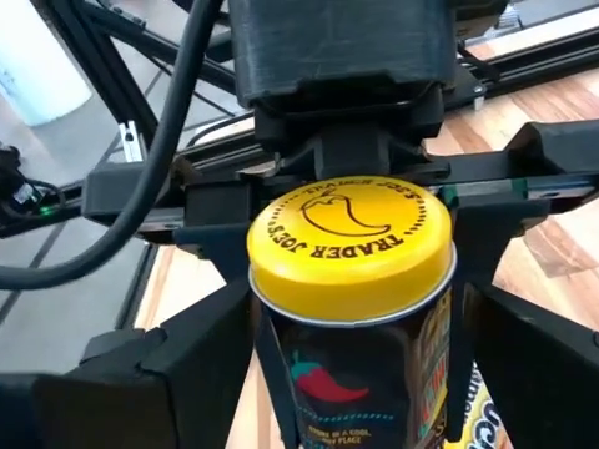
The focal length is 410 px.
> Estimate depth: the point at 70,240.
2259 mm, roughly.
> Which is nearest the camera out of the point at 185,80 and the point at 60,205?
the point at 185,80
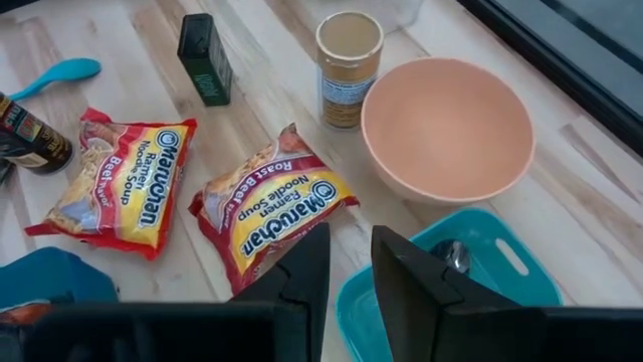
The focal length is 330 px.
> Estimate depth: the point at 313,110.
381 mm, roughly.
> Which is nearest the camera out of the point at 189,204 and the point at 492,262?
the point at 492,262
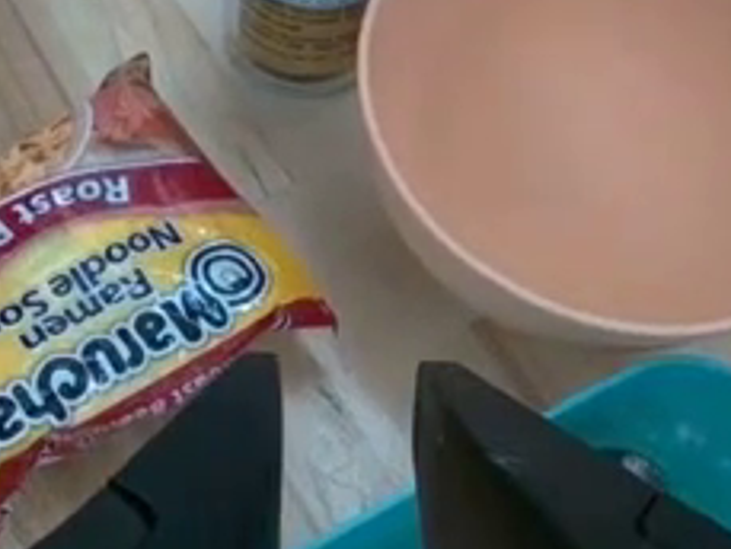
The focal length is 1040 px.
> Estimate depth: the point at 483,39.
351 mm, roughly.
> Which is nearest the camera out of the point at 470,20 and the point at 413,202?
the point at 413,202
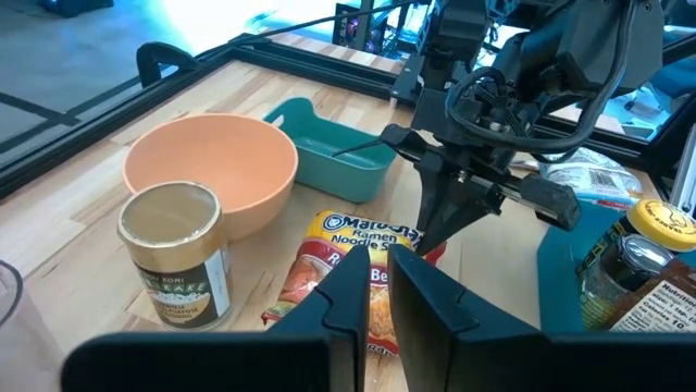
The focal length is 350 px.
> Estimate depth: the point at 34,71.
2151 mm, roughly.
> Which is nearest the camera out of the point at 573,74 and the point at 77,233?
the point at 573,74
